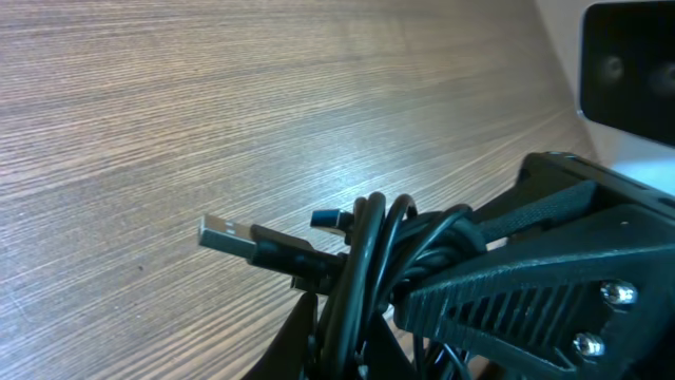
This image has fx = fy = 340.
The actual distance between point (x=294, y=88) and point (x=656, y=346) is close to 31.5 centimetres.
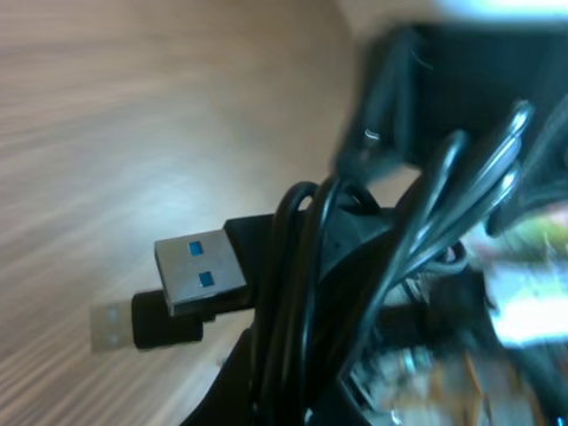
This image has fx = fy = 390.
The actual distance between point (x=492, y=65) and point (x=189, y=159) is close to 29.1 centimetres.
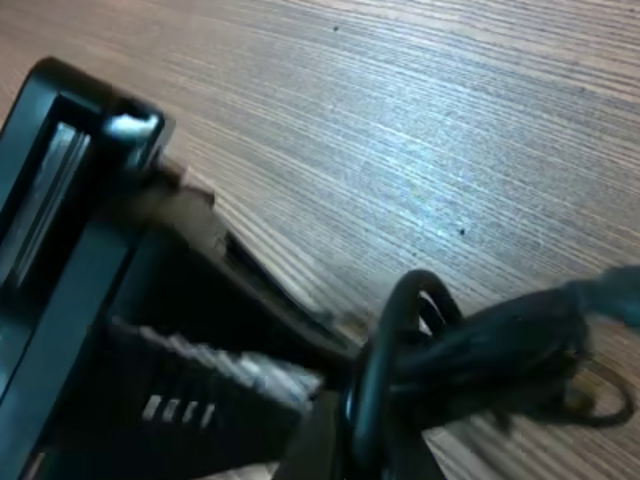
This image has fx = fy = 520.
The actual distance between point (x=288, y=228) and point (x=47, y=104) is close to 18.7 centimetres.
